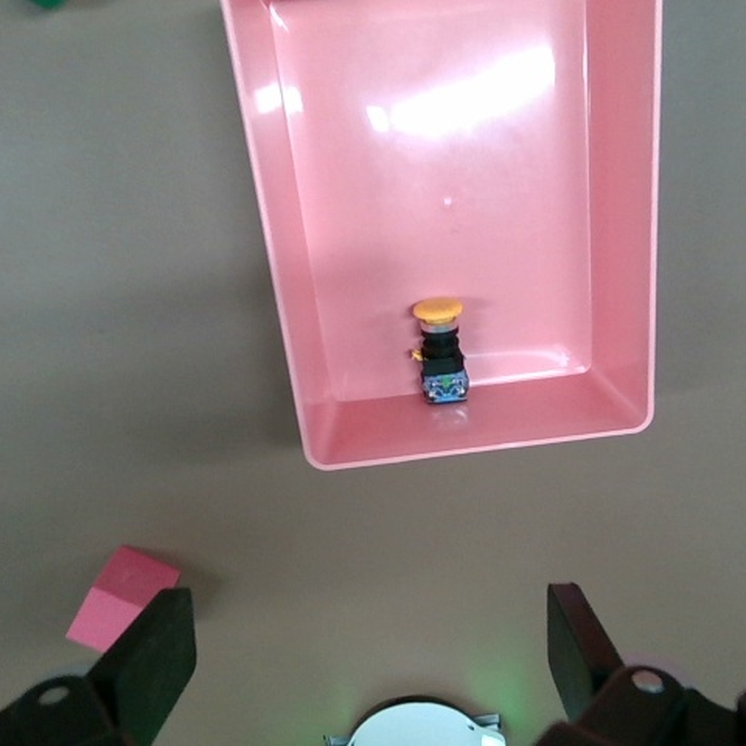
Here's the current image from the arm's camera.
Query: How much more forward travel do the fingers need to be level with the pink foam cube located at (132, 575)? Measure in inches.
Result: 13.8 in from the fingertips.
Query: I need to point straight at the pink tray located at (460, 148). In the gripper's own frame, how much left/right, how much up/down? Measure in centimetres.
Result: To line the gripper up with the pink tray located at (460, 148) in its own frame, it should move 5.1 cm right and 19.3 cm up.
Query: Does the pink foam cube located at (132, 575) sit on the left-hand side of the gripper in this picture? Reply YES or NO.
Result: YES
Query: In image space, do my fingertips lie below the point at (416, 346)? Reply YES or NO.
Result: YES.
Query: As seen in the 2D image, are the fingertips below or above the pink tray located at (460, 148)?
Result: In the 2D image, the fingertips are below the pink tray located at (460, 148).
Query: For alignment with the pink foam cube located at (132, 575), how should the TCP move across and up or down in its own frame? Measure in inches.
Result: To line the gripper up with the pink foam cube located at (132, 575) in its own frame, it should move 9.1 in left and 6.2 in down.
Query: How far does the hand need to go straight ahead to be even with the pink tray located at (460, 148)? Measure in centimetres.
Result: Something like 30.2 cm.
